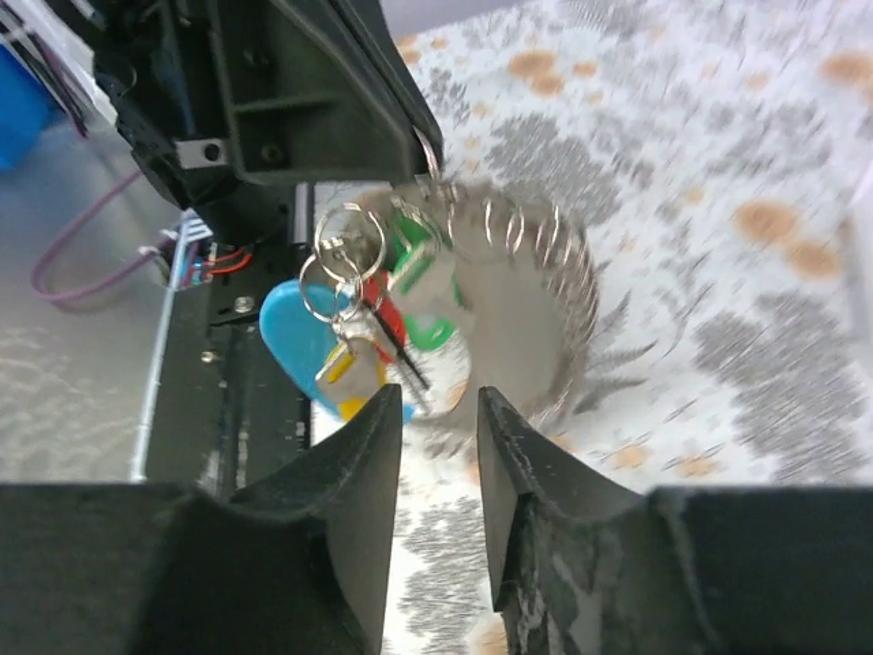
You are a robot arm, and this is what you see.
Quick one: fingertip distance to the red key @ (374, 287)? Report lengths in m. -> 0.038 meters
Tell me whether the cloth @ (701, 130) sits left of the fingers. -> nope
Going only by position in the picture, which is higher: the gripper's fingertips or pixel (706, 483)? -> the gripper's fingertips
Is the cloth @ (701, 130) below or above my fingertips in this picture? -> above
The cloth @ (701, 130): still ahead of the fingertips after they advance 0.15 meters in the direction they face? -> yep
